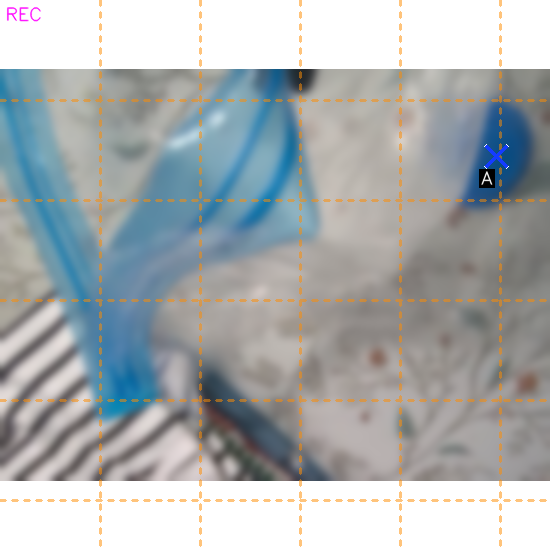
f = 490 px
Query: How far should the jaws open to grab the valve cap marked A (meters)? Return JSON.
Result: {"answer_m": 0.031}
